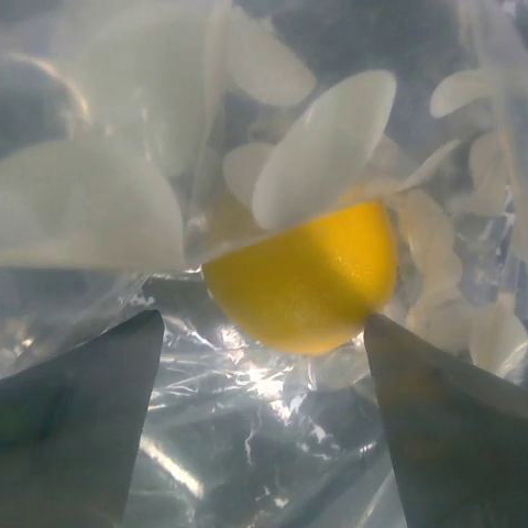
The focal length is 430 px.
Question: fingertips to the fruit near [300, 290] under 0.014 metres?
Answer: nope

